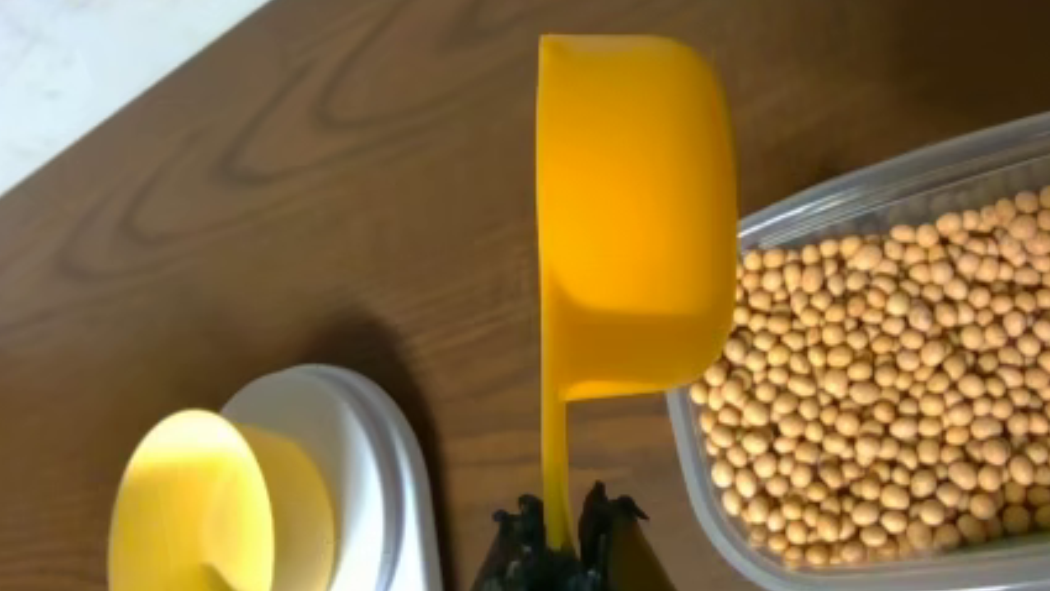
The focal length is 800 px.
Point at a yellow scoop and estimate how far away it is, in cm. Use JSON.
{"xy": [638, 216], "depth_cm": 10.1}
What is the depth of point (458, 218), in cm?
40.6
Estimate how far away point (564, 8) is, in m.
0.39
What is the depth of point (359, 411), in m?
0.37
